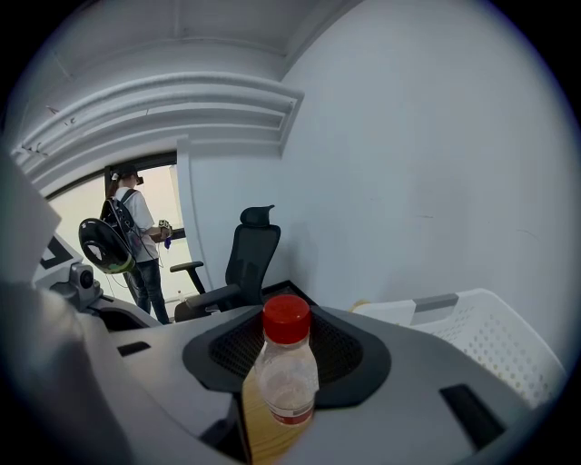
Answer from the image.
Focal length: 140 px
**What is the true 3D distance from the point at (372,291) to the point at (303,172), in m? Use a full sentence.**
The point at (372,291) and the point at (303,172) are 1.065 m apart.

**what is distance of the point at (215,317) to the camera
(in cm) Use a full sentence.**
The point at (215,317) has a depth from the camera of 7.6 cm.

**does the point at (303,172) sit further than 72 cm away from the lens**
Yes.

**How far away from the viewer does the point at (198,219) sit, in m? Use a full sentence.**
Along the camera's viewing axis, the point at (198,219) is 1.201 m out.

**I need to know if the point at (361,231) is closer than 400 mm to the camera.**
No.

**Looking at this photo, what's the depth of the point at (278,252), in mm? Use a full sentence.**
Along the camera's viewing axis, the point at (278,252) is 1676 mm out.

